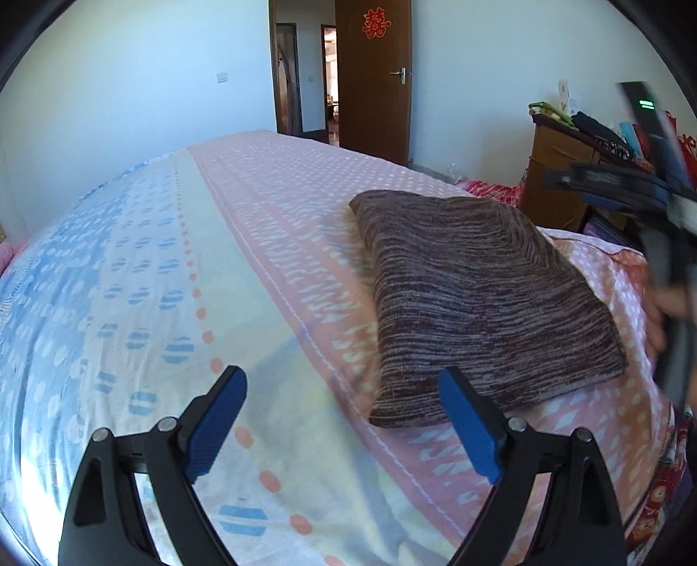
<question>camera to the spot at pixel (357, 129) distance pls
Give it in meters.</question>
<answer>around 2.297 m</answer>
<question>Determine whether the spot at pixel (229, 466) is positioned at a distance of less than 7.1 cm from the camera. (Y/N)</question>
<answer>N</answer>
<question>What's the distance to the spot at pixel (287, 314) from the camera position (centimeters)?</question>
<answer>around 21.4 cm</answer>
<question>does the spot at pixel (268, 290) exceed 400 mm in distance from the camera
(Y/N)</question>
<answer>N</answer>
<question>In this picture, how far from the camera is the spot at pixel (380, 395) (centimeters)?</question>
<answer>around 14.6 cm</answer>
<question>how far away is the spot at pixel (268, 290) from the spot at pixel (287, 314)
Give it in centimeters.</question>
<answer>around 3.7 cm</answer>
